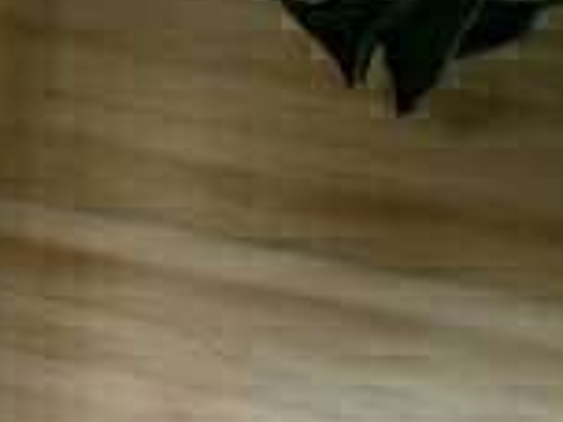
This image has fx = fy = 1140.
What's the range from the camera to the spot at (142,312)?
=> ~0.22 m
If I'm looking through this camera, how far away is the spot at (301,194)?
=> ~0.23 m
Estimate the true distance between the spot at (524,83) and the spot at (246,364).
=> ~0.08 m
